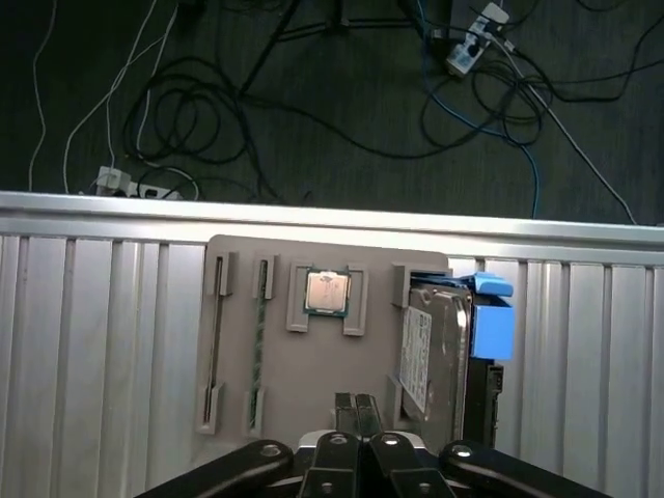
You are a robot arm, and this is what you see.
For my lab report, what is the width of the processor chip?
About 1.3 in
